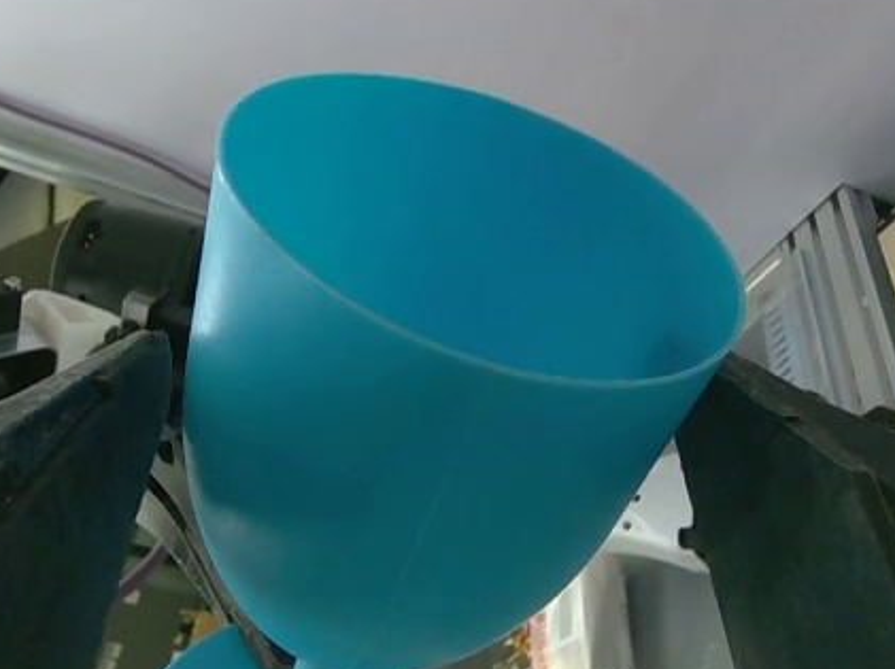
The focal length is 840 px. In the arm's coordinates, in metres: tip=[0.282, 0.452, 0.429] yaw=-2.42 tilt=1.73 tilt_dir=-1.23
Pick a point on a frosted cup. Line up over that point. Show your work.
Frosted cup: pixel (464, 321)
Spot straight below the gripper: (590, 385)
Gap right in the image ≈ -0.007 m
Gap up in the image ≈ 0.019 m
Image right, in the arm's axes = (cos(yaw), sin(yaw)) = (cos(-2.42), sin(-2.42)) = (-0.751, -0.661)
Image up, in the arm's axes = (-sin(yaw), cos(yaw)) = (0.661, -0.751)
Move = gap right × image right + gap up × image up = -0.007 × (-0.751, -0.661) + 0.019 × (0.661, -0.751) = (0.018, -0.010) m
New position = tip + move = (0.282, 0.452) + (0.018, -0.010) = (0.300, 0.442) m
Length of the move = √(0.018² + (-0.010)²) = 0.021 m
Lined up to begin with (within 0.02 m)? 0.021 ≥ 0.02, so no
